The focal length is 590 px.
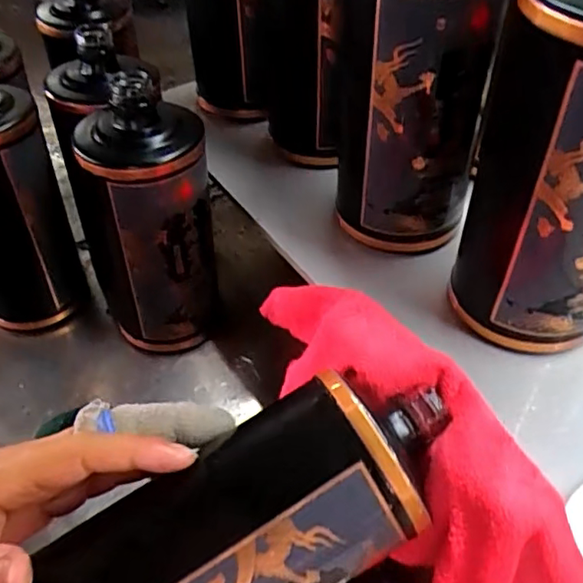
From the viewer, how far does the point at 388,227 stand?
350 millimetres

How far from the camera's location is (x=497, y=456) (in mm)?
242

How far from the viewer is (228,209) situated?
569 millimetres

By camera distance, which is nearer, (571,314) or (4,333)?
(571,314)

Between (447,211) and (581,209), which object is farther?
(447,211)

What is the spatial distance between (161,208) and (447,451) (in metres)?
0.226

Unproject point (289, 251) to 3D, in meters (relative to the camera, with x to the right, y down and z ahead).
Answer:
(-0.001, -0.025, 0.370)

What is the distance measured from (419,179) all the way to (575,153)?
107mm

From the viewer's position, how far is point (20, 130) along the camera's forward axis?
1.301 feet

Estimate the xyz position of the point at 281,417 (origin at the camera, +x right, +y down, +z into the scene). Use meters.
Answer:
(-0.004, 0.055, 0.255)

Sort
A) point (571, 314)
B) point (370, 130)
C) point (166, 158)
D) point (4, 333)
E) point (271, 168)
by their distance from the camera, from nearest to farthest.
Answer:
point (571, 314)
point (370, 130)
point (166, 158)
point (271, 168)
point (4, 333)

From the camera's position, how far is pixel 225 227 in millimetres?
572

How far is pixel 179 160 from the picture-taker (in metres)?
0.364

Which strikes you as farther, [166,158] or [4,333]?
[4,333]

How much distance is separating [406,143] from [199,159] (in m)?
0.140

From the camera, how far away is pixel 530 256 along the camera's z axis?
0.927 feet

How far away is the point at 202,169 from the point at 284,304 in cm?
10.7

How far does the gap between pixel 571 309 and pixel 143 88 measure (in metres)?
0.277

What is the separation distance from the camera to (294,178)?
42.3 cm

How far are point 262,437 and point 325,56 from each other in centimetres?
25.2

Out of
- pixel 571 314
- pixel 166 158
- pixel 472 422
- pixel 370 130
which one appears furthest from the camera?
pixel 166 158

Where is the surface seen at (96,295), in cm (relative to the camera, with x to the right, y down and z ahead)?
(-16.7, 0.4, 50.3)

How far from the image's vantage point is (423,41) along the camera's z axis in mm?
267
